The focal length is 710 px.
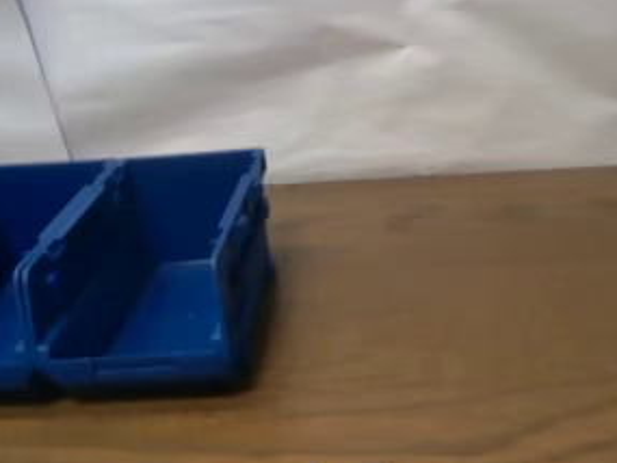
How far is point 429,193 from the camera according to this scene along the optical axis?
1.940ft

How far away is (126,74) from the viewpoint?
1.981 ft

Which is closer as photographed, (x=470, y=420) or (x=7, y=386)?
(x=470, y=420)

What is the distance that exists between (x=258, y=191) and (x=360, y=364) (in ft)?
0.407

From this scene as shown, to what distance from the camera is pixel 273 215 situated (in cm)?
58.5

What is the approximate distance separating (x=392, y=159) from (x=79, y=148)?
26.8 cm

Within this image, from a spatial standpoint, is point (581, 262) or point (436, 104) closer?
point (581, 262)

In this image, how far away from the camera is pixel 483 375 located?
1.227ft

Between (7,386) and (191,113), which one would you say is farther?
(191,113)

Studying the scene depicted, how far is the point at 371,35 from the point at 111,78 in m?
0.213

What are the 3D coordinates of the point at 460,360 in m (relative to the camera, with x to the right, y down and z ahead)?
(0.086, 0.072, 0.388)

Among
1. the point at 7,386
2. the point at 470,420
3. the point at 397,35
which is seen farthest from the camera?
the point at 397,35

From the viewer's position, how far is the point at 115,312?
448 millimetres

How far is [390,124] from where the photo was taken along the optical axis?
0.603m

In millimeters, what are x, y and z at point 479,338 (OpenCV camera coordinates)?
(101, 63, 404)

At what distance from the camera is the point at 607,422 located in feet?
1.080

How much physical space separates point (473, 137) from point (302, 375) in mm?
299

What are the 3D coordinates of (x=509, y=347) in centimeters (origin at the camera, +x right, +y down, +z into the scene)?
(11.6, 6.6, 39.2)

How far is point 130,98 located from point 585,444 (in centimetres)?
45.4

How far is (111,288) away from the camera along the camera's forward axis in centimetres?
44.5

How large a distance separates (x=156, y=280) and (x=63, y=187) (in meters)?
0.087

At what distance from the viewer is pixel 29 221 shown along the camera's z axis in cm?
51.9

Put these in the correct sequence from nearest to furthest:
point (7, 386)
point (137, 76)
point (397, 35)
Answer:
point (7, 386)
point (397, 35)
point (137, 76)
